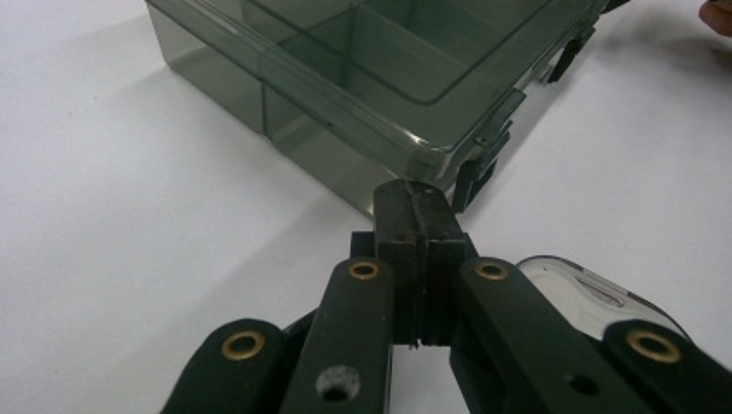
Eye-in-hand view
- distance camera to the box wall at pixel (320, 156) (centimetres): 13
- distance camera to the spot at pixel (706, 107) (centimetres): 23
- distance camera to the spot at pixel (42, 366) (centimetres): 9
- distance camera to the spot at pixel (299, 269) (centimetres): 12
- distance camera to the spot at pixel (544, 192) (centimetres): 16
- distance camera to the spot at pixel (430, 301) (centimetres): 8
